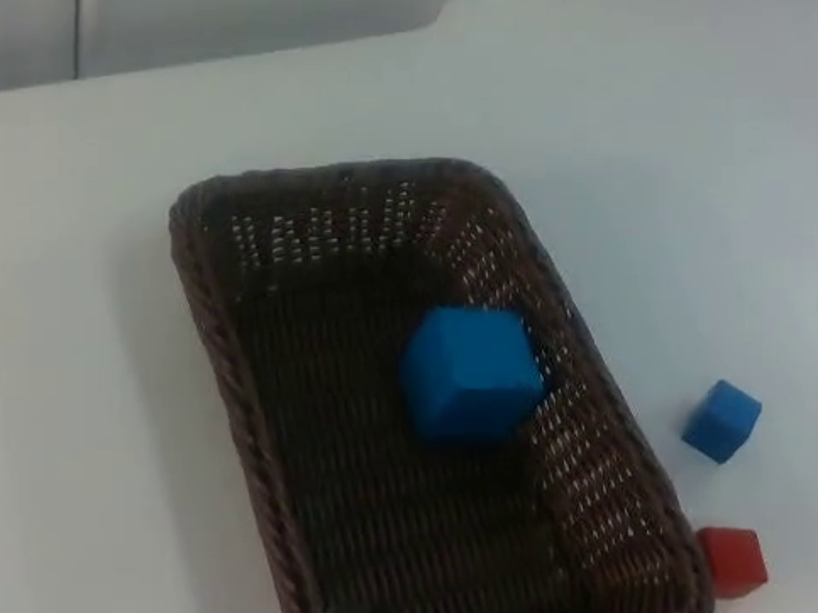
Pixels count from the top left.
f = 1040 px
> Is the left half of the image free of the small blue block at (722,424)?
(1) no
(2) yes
(2)
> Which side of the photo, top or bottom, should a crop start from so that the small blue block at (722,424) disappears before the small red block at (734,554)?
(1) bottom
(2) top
(2)
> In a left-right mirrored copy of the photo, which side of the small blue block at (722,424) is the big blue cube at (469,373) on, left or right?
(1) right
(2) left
(1)
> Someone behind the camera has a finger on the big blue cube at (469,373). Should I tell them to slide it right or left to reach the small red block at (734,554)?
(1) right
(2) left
(1)
